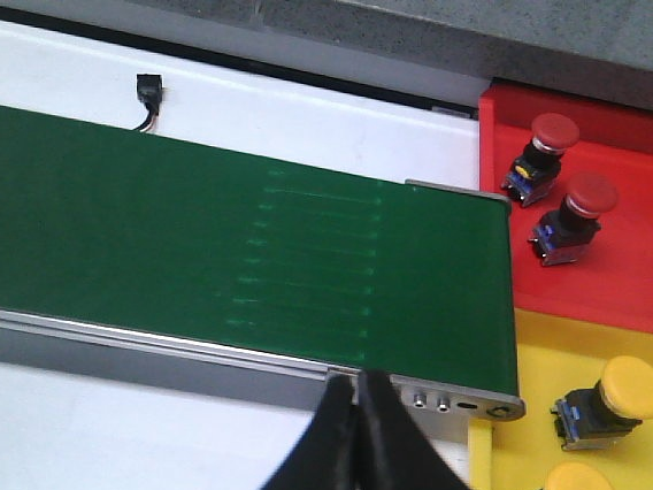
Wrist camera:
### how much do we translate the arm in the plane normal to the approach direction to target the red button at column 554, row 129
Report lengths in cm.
Go 15.0 centimeters to the right and 1.2 centimeters up.

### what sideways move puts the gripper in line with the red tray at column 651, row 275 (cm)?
Close to 23.8 centimeters to the right.

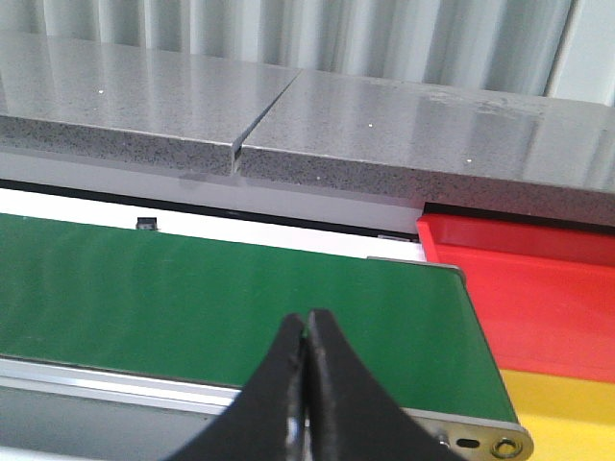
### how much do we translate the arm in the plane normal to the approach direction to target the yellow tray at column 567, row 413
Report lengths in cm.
Go 18.1 centimeters to the right and 17.5 centimeters down.

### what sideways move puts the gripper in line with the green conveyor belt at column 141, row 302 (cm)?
Close to 10.8 centimeters to the left.

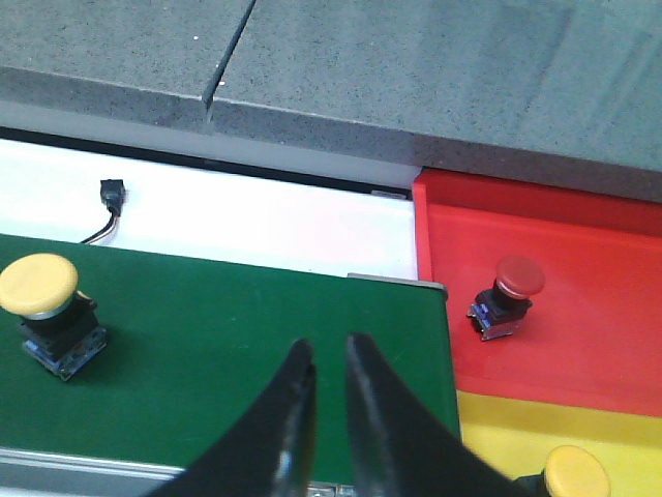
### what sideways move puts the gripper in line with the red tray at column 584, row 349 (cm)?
Close to 22.0 centimeters to the right.

